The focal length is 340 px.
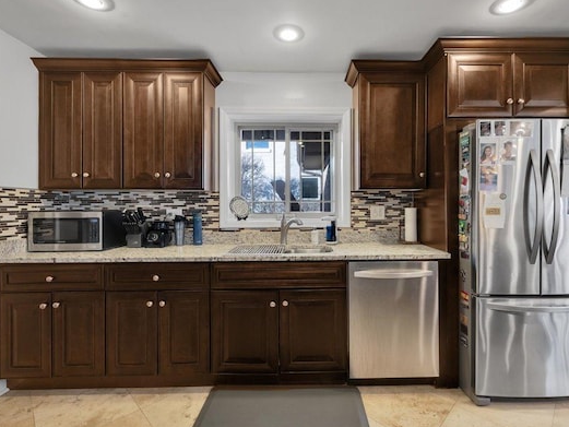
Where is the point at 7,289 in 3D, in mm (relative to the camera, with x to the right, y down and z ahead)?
(-1821, 502, 2403)

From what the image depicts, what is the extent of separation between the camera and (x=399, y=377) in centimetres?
233

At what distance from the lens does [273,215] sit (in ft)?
10.6

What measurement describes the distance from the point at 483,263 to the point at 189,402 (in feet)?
6.75

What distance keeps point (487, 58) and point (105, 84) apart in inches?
111

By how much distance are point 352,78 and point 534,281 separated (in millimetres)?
2009

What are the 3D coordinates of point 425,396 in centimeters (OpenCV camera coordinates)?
(93, 121, 223)

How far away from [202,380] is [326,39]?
8.29 feet

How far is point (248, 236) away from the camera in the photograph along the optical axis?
3.07 meters

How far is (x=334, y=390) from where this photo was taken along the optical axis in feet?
7.63

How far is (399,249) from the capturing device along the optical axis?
8.29ft

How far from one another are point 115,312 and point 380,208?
2.19 metres

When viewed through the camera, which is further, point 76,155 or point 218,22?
point 76,155

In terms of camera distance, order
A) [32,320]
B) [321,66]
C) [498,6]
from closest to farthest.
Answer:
[498,6] < [32,320] < [321,66]

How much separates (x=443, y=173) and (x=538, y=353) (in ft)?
4.20

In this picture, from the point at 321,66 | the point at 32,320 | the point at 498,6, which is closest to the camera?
the point at 498,6

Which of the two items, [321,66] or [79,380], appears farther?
[321,66]

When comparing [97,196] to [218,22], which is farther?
[97,196]

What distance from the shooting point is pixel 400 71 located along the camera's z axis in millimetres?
2651

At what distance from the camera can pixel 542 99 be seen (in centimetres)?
226

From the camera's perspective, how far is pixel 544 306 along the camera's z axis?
2.04m

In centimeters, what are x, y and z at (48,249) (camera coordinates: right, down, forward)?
(-171, 26, 264)

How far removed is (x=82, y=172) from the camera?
2.74 meters
